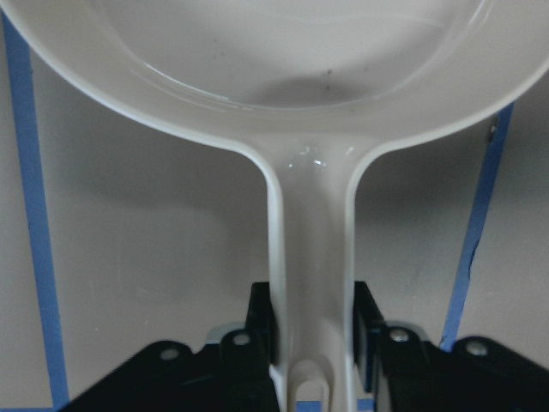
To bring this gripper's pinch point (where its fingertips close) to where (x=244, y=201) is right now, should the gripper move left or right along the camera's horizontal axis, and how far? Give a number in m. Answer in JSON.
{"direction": "left", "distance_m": 0.031}

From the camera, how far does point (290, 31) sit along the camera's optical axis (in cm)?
18.0

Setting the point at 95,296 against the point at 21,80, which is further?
the point at 95,296

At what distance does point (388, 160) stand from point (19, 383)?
246mm

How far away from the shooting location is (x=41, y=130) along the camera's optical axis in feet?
0.627

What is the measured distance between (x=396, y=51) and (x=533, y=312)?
0.623ft

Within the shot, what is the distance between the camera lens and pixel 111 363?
23.4 centimetres

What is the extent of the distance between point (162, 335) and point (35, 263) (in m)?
0.078

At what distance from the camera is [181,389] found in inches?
3.92

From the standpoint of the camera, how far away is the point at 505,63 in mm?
154

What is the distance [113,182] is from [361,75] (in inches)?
5.24

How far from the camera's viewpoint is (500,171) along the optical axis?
224 millimetres

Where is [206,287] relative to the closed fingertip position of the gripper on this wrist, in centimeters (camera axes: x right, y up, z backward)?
(-5.4, -0.8, -6.7)

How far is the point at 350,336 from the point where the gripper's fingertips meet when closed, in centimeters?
2.2

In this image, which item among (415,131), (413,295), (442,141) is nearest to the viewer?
(415,131)

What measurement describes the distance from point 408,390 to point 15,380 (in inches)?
9.56

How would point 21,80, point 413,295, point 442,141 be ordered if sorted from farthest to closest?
point 413,295
point 442,141
point 21,80

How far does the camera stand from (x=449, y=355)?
109mm

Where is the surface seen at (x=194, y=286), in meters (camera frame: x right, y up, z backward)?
(-0.049, -0.045, -0.225)

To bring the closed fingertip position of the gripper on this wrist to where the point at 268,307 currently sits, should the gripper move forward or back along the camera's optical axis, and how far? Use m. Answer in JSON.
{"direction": "back", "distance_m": 0.024}

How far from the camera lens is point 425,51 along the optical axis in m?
0.188

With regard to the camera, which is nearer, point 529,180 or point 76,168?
point 76,168

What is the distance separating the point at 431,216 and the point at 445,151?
0.123 ft

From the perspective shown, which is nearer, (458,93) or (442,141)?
(458,93)

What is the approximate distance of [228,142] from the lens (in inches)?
5.47

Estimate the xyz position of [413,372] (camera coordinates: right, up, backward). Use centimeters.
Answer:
(3.0, -3.8, -9.0)

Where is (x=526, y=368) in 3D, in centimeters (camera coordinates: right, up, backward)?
(5.8, -3.9, -9.5)
